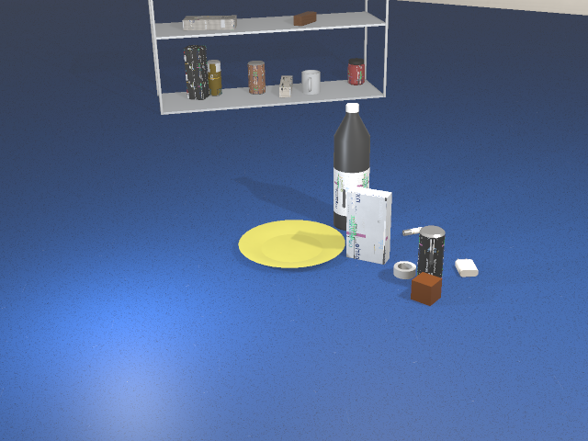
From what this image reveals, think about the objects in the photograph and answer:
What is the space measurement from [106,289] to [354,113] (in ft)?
2.282

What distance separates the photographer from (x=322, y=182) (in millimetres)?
2193

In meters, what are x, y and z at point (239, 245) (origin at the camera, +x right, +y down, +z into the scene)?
(-0.129, 0.059, 1.798)

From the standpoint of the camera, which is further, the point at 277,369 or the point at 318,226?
the point at 318,226

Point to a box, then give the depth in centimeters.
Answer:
[368,224], 171.3 centimeters

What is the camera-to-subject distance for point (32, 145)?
253.3 cm

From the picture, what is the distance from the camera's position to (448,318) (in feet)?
5.018

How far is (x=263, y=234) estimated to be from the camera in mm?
1867

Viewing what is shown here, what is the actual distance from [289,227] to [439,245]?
1.471 ft

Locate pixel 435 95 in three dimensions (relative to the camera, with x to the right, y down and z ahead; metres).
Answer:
(0.551, -0.490, 2.987)

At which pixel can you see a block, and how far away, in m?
(426, 288), 1.561 m

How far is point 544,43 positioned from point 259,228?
2475 mm

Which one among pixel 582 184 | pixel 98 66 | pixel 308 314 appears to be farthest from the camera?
pixel 98 66

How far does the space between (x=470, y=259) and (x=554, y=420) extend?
1.720 ft

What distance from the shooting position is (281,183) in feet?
7.194

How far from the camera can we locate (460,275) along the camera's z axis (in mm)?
1676

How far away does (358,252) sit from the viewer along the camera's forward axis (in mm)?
1754

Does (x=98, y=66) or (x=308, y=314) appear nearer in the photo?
(x=308, y=314)

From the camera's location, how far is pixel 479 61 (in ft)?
11.409
